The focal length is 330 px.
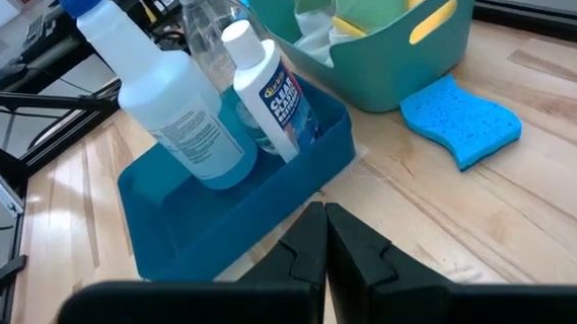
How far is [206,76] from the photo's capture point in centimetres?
34.8

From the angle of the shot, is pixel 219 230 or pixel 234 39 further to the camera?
pixel 219 230

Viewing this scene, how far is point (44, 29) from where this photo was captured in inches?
42.24

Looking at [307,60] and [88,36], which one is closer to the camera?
[88,36]

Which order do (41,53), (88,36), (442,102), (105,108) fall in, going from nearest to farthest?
(88,36), (442,102), (105,108), (41,53)

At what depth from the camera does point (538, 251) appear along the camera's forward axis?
0.242 meters

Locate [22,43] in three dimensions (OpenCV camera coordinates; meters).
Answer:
(-0.897, -0.403, 1.119)

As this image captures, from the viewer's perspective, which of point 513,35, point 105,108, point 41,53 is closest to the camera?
point 513,35

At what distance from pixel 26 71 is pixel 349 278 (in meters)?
1.229

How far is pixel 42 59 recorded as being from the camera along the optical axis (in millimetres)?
1011

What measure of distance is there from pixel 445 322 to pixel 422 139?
0.333 metres

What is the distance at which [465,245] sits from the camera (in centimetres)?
26.5

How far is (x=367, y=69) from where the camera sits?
34.0 cm

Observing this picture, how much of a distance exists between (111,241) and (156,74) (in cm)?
27.2

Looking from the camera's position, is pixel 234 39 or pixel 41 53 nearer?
pixel 234 39

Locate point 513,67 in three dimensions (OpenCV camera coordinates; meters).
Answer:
(0.244, -0.103, 0.348)

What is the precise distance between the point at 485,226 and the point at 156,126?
0.315 metres

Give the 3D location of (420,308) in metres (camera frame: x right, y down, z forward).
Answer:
(0.017, 0.019, 0.042)

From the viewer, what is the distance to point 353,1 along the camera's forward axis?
1.265ft

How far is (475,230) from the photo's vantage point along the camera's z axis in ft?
0.884

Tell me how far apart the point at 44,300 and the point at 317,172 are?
40.9 centimetres

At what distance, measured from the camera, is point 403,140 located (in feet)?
1.160

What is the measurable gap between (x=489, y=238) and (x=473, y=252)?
1.8cm
